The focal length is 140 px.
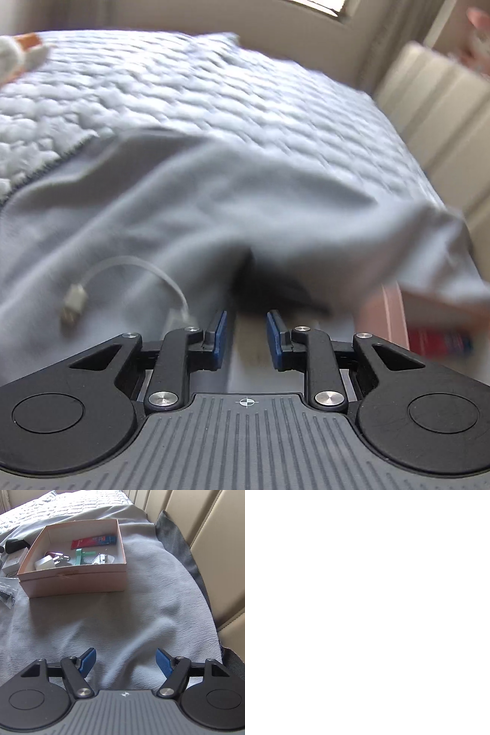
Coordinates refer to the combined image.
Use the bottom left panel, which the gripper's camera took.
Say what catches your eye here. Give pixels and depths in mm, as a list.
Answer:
- red packet [93, 541]: 328 mm
- pink box [72, 582]: 229 mm

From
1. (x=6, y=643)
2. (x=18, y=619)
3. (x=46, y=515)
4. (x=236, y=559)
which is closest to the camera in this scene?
(x=236, y=559)

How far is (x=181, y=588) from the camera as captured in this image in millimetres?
248

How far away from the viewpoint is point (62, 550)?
324mm

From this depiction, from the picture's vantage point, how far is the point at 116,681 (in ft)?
0.57

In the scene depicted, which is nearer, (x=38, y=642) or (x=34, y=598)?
(x=38, y=642)

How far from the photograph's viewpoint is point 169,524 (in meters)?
0.32

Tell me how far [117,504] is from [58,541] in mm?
465

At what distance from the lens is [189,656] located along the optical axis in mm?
194

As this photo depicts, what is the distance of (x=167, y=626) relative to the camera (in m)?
0.22

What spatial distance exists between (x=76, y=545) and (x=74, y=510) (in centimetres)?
37.1

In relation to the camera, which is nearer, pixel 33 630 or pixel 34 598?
pixel 33 630

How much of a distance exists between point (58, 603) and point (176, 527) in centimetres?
33.2

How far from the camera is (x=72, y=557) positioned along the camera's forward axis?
30.9 centimetres

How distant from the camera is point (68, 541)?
1.118ft

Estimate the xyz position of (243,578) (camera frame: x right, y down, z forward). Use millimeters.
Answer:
(177, -52, 144)

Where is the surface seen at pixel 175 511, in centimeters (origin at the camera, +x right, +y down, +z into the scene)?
(14.0, -27.5, 28.7)

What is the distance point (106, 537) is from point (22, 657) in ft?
1.09
